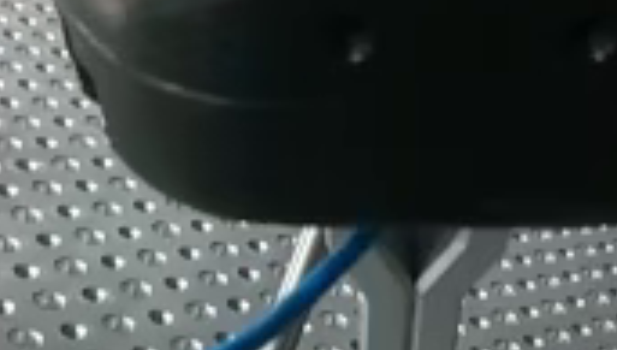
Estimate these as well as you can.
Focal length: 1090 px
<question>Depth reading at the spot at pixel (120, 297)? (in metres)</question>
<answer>0.314</answer>
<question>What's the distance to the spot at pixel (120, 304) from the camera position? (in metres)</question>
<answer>0.312</answer>
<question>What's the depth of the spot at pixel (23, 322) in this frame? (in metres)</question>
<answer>0.290</answer>
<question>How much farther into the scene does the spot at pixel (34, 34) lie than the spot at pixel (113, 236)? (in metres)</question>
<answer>0.123</answer>
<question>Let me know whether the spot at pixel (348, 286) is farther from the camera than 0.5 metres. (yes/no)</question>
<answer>No.</answer>
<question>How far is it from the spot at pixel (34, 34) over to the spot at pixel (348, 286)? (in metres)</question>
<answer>0.189</answer>
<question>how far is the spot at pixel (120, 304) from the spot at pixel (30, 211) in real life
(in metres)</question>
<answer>0.052</answer>
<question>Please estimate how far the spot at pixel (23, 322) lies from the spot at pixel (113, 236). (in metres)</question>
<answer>0.060</answer>
